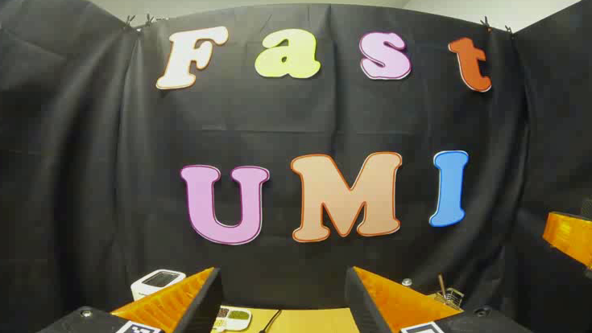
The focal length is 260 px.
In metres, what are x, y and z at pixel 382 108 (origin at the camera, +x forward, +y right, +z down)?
(0.781, 0.283, -0.208)

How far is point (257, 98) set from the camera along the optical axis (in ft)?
2.663

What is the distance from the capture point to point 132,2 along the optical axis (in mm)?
1578

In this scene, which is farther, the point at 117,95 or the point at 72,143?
the point at 117,95

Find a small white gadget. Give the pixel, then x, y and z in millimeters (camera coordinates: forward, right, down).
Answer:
(233,318), at (697, -198, 578)

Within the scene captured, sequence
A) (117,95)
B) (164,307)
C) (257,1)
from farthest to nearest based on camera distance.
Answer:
(257,1), (117,95), (164,307)

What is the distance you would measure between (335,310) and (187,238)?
600 mm

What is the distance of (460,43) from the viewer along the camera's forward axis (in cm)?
75.8

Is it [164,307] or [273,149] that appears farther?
[273,149]

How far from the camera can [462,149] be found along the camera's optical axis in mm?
769

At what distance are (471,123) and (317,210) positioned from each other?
65.6 cm

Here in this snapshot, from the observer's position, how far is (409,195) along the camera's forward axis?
77.5 centimetres

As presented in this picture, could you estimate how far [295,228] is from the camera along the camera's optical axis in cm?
78.1

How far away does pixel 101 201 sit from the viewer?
0.751 metres

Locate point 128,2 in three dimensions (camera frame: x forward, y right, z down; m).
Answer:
(1.551, -1.574, -1.747)

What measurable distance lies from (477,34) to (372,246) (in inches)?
42.64

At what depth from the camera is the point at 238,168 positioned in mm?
791

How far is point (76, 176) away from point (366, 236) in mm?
1036
